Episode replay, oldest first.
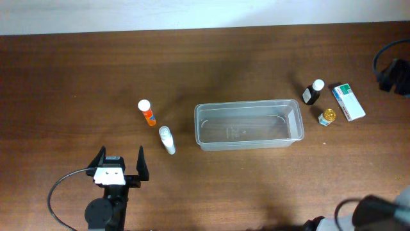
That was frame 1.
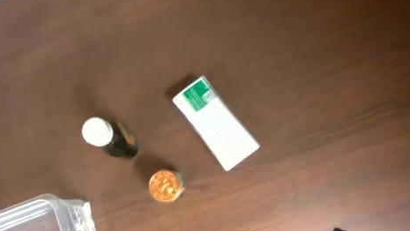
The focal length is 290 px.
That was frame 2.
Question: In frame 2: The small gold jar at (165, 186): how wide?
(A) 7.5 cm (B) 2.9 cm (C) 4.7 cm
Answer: C

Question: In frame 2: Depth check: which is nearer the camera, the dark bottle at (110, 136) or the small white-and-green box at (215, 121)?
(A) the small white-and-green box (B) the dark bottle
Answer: B

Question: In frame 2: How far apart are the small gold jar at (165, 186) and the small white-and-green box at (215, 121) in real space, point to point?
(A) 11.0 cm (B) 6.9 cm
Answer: A

